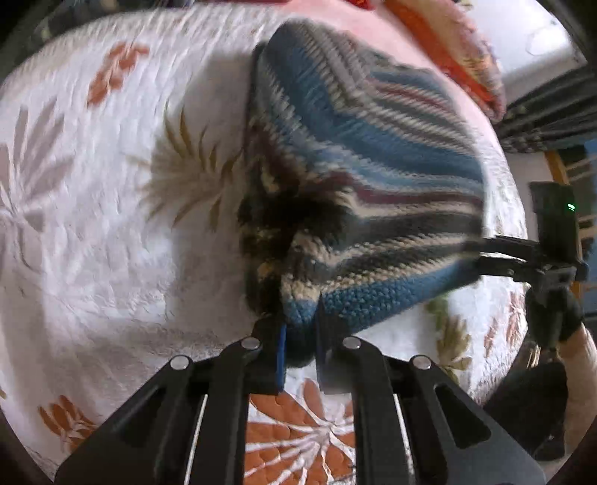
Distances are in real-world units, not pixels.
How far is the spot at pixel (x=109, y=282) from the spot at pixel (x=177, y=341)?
About 5.7cm

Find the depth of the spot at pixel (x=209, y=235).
About 14.1cm

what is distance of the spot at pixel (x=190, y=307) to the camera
About 12.7cm

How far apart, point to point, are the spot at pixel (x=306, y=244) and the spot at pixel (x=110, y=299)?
About 12.5cm

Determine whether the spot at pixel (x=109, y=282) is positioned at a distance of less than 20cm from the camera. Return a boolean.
True

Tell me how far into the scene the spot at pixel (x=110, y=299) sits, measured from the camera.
About 10.3cm

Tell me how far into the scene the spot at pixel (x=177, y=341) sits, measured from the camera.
About 11.8cm

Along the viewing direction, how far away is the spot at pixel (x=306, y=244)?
About 10.7cm

